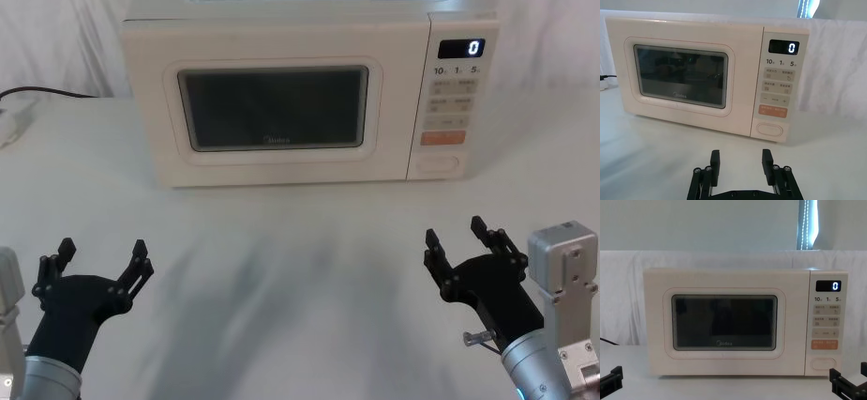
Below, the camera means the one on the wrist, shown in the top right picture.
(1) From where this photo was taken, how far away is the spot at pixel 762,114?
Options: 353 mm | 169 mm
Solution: 353 mm
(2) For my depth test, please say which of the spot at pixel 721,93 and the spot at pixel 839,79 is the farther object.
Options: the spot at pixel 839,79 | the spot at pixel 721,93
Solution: the spot at pixel 839,79
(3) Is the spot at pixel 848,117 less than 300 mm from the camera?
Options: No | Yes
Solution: No
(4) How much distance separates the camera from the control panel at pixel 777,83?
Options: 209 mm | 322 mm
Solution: 322 mm
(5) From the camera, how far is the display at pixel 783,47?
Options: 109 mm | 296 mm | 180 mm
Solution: 296 mm
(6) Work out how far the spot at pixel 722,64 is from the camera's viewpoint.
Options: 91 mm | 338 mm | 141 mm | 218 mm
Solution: 338 mm
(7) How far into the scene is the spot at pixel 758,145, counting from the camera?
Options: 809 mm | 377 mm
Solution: 377 mm
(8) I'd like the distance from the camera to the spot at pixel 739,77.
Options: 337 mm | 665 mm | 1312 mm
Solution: 337 mm
